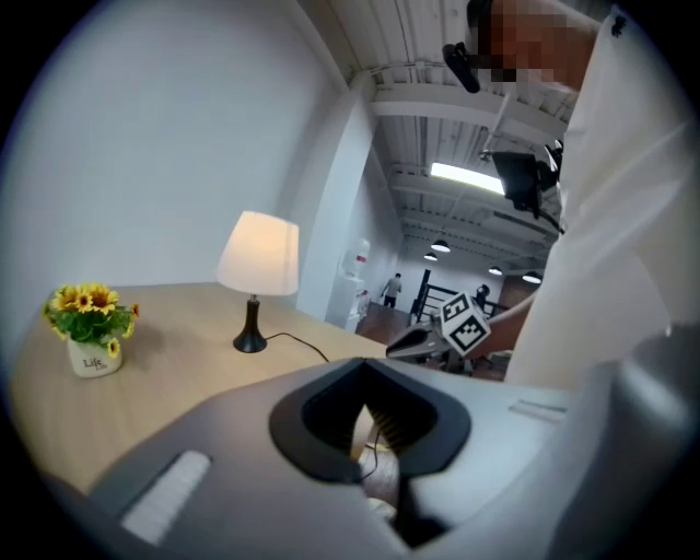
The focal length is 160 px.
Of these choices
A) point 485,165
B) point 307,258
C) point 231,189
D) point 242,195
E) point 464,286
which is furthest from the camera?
point 464,286

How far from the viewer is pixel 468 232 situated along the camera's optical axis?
3776 millimetres

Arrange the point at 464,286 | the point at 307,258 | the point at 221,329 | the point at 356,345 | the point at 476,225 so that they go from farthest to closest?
the point at 464,286 → the point at 476,225 → the point at 307,258 → the point at 356,345 → the point at 221,329

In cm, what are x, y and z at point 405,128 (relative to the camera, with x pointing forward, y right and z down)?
(175.1, 72.5, -205.5)

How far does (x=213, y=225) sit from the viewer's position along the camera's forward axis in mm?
700

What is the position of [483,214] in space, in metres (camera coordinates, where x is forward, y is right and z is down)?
(3.132, 3.084, -1.473)

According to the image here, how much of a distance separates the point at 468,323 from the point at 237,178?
1140 millimetres

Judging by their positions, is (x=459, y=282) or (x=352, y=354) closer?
(x=352, y=354)

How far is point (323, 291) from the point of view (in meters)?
1.495

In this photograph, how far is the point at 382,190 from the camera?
2953 mm

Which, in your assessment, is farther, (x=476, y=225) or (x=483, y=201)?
(x=476, y=225)

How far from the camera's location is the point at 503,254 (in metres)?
3.896

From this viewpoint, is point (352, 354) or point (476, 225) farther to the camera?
point (476, 225)

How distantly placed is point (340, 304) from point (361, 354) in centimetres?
127.5

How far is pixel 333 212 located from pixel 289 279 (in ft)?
3.461

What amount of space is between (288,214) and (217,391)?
47.17 inches

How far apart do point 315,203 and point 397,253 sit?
406.5 centimetres

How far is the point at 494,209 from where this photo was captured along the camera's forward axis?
2330 mm

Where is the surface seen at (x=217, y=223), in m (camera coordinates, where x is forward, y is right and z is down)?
(0.712, -0.721, -0.288)

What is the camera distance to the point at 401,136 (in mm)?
1920

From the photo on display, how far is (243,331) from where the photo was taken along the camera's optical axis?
0.399 metres

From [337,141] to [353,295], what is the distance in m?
1.432

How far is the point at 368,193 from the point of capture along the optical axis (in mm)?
2441
